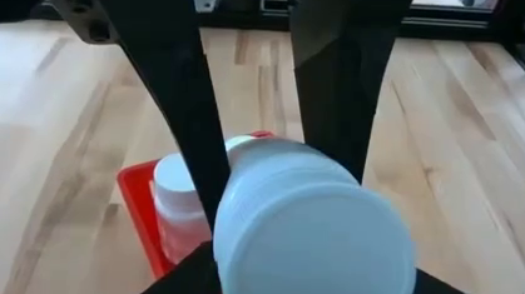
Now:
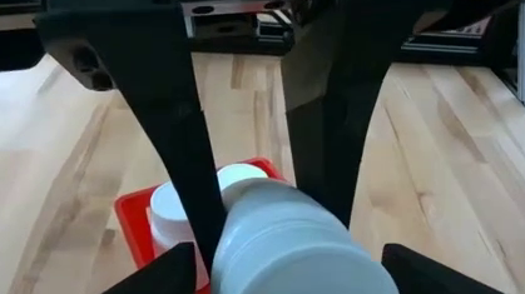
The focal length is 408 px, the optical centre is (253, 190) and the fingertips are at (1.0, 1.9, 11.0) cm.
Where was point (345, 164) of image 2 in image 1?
[358, 115]
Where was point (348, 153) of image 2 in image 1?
[362, 103]
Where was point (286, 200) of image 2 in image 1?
[293, 152]
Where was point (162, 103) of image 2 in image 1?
[163, 45]
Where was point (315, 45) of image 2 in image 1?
out of view
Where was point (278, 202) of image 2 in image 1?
[285, 153]
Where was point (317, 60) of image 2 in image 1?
[330, 7]
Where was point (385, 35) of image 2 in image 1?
out of view
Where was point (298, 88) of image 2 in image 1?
[309, 40]
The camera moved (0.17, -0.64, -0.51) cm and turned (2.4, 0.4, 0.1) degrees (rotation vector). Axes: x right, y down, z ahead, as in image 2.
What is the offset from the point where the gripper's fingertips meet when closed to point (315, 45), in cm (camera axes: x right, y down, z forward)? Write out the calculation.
Match in image 1: out of view, so can't triangulate
Estimated depth ≈ 11.5 cm
Right of the camera = (x - centre x) · depth / focal length = (315 - 253) · 11.5 / 408 = 1.7 cm
Down from the camera = (y - centre y) · depth / focal length = (45 - 190) · 11.5 / 408 = -4.1 cm
Offset = (right, down, depth) - fingertips = (1.7, -4.1, 11.5) - (1.0, 1.9, 11.0) = (0.7, -6.0, 0.5) cm
Between the fingers? no
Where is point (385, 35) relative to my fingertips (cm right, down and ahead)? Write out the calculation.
Match in image 1: out of view, so can't triangulate
Estimated depth ≈ 10.3 cm
Right of the camera = (x - centre x) · depth / focal length = (385 - 253) · 10.3 / 408 = 3.3 cm
Down from the camera = (y - centre y) · depth / focal length = (35 - 190) · 10.3 / 408 = -3.9 cm
Offset = (right, down, depth) - fingertips = (3.3, -3.9, 10.3) - (1.0, 1.9, 11.0) = (2.3, -5.8, -0.7) cm
Between the fingers? no
